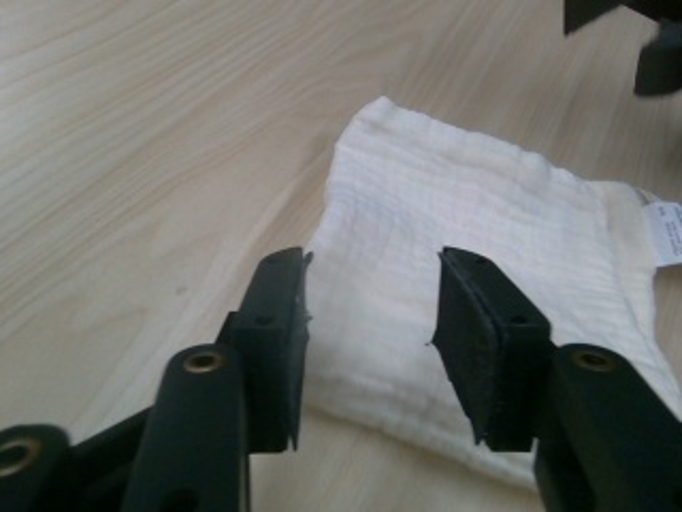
- Estimate the camera's range to the spot at (629, 276). (Unit: centimeters) Number only.
= 20.3
- Estimate how far from the lens the spot at (233, 276) is. (Unit: centimeters) Number only.
= 17.5
- Not the pixel distance, the real one: how far is the spot at (629, 276) from the spot at (233, 276) in centimeters? Number only.
= 16.8
- Guess how far the spot at (412, 124) is from the lens. (Unit: centimeters) Number only.
= 21.2
- What's the range from the camera to the spot at (431, 156) in centimeters? Number only.
= 20.7
- For the log: distance between the spot at (431, 156) and the spot at (412, 124) in centimeters? Number only.
= 1.8
